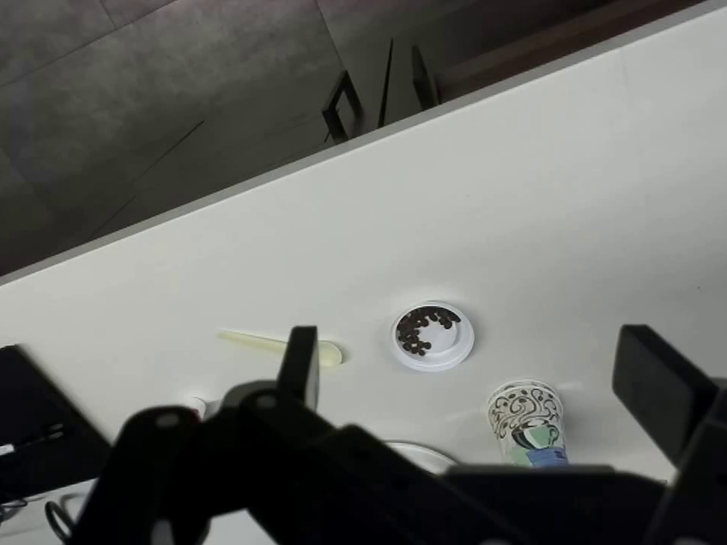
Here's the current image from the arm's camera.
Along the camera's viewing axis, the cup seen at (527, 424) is 2.0 feet out.
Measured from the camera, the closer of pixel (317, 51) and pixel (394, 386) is pixel (394, 386).
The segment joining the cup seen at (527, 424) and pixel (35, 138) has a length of 7.0 feet.
